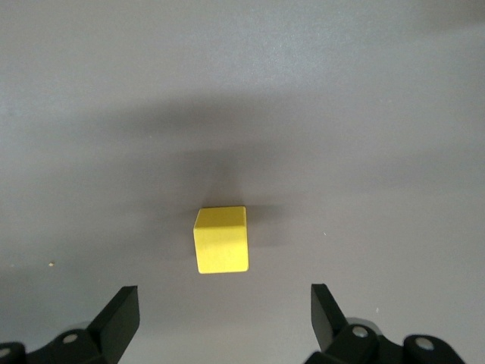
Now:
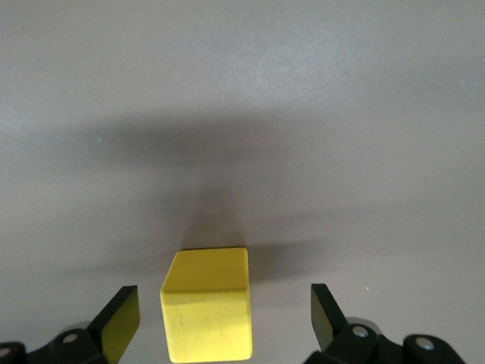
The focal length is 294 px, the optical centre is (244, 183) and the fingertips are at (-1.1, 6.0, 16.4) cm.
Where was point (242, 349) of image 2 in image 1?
[242, 264]
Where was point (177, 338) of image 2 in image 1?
[203, 257]
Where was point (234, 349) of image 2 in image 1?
[237, 264]
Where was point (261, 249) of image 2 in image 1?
[256, 207]
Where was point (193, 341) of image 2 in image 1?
[213, 259]
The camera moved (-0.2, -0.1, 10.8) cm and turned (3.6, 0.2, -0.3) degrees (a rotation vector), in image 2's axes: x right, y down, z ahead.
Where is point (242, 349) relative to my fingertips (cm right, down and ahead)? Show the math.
Match in image 1: (242, 264)
Lens distortion: small
With the camera's turn undone = (242, 264) rotated by (-3.6, -0.2, 0.3) degrees = (240, 284)
Shift in y = 284 - 349 = -65 px
Pixels from centre = 284 - 183 = 101 px
Depth = (focal length · move down - pixels from centre · move ahead) / shift = (294 · (-0.1) - 101 · 10.8) / (-65) = (-29.4 - 1090.8) / (-65) = -1120.2 / (-65) = 17.2 cm
Right of the camera = (x - centre x) · depth / focal length = (242 - 244) · 17.2 / 294 = -0.1 cm
Down from the camera = (y - centre y) · depth / focal length = (349 - 183) · 17.2 / 294 = 9.7 cm
From the fingertips = (right, down, depth) - fingertips = (-0.1, 9.7, 17.2) - (-1.1, 6.0, 16.4) = (1.0, 3.7, 0.8) cm
Between the fingers? no
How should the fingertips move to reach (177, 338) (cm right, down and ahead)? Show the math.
Match in image 1: (203, 257)
Lens distortion: small
With the camera's turn undone = (203, 257) rotated by (-3.6, -0.2, 0.3) degrees = (201, 277)
Shift in y = 277 - 338 = -61 px
Pixels from centre = 277 - 183 = 94 px
Depth = (focal length · move down - pixels from centre · move ahead) / shift = (294 · (-0.1) - 94 · 10.8) / (-61) = (-29.4 - 1015.2) / (-61) = -1044.6 / (-61) = 17.1 cm
Right of the camera = (x - centre x) · depth / focal length = (177 - 244) · 17.1 / 294 = -3.9 cm
Down from the camera = (y - centre y) · depth / focal length = (338 - 183) · 17.1 / 294 = 9.0 cm
From the fingertips = (right, down, depth) - fingertips = (-3.9, 9.0, 17.1) - (-1.1, 6.0, 16.4) = (-2.8, 3.0, 0.7) cm
Between the fingers? no
